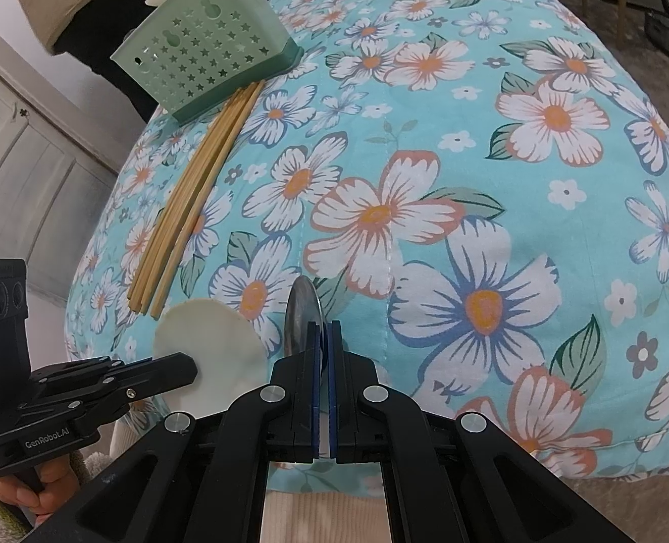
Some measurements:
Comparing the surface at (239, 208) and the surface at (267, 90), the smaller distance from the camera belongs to the surface at (239, 208).
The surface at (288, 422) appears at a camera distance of 7.3 cm.
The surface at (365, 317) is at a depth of 13.0 cm.
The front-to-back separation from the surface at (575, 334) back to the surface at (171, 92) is 19.7 cm.
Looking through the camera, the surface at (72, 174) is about 117.1 cm away.
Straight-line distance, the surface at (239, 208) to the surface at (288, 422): 15.4 cm.
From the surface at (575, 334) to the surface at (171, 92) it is 42.0 cm.
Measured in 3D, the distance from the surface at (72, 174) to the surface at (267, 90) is 166.6 cm.
